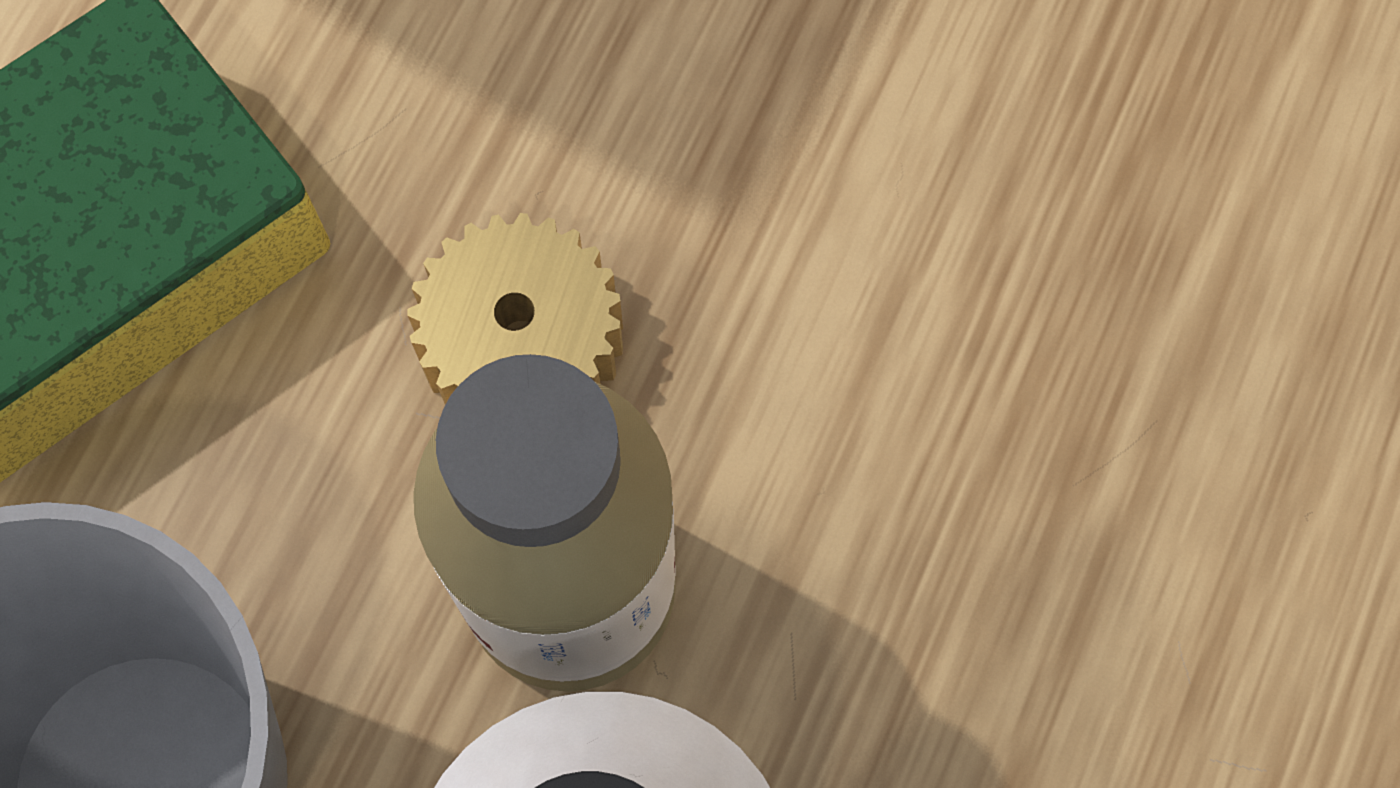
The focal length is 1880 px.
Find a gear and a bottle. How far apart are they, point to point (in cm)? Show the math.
Gear: pixel (510, 292), depth ≈ 42.2 cm
Bottle: pixel (550, 522), depth ≈ 30.5 cm
Offset across the image ≈ 4.7 cm
Depth offset = 42.2 − 30.5 = 11.7 cm
Distance = √(offset across the image² + depth offset²) = √(4.7² + 11.7²) = 12.6 cm
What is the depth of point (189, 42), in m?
0.421
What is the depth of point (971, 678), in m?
0.416
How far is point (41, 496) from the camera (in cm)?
42.7
